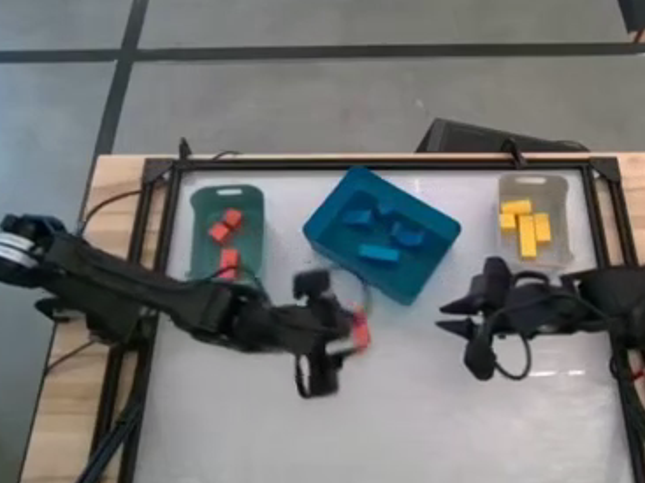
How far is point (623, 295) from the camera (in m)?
0.721
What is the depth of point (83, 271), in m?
0.660
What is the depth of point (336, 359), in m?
0.808
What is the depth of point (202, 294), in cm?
71.0
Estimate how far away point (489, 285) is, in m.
0.772
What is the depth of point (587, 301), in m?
0.745
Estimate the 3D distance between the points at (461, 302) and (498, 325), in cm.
7.8
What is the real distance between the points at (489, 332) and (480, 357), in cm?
5.5
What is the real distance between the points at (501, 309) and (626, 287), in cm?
16.1
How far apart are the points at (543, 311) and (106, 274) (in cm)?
53.5
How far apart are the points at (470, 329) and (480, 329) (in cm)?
1.7
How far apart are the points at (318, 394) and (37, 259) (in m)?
0.405
